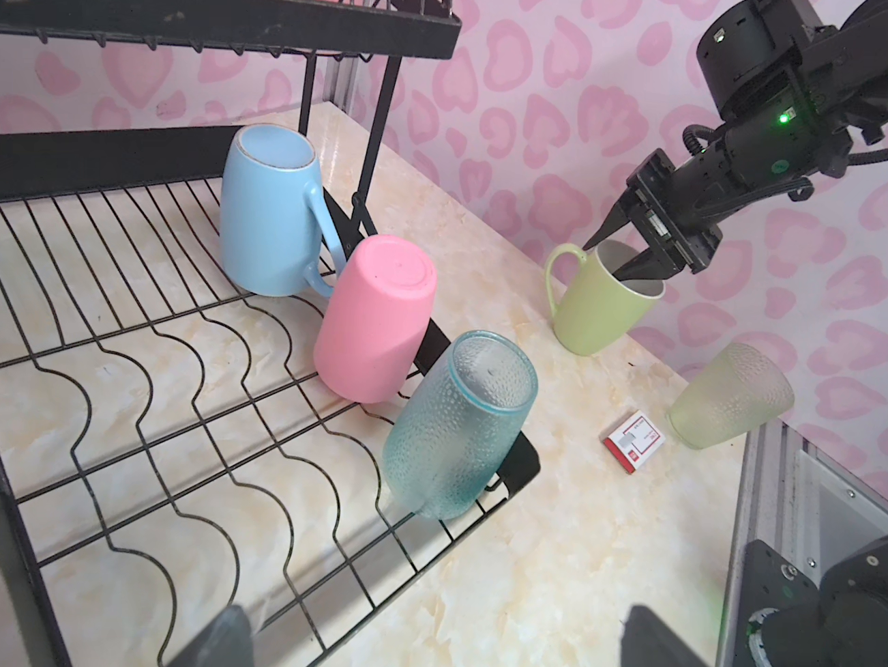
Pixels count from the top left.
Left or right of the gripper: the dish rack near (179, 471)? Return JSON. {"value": "left"}
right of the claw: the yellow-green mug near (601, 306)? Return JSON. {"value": true}
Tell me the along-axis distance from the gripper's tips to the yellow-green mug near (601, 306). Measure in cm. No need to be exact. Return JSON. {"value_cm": 39}
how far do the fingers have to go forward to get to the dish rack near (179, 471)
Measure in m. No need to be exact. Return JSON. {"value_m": 0.17}
